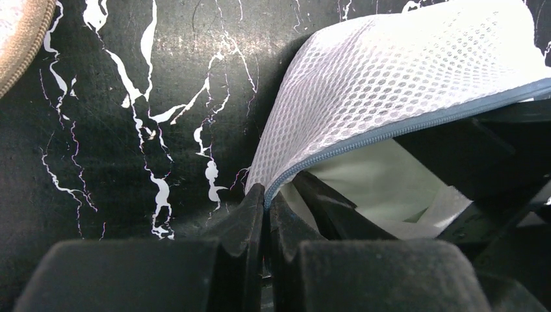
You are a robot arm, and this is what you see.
Q: From where this photo was taken, how far away is the spot at x=168, y=104? Round it.
A: 17 cm
Q: From where this photo was taken, how far away is the spot at x=215, y=140? Round it.
A: 18 cm
Q: From where this photo was taken, how far away is the spot at x=206, y=153? Round it.
A: 18 cm
Q: From where this photo was taken, how far away is the spot at x=17, y=42? Round it.
A: 8 cm
Q: From where this photo was taken, how far away is the spot at x=457, y=174? Round it.
A: 15 cm
Q: From where this photo was taken, how far away is the spot at x=158, y=110? Round it.
A: 17 cm
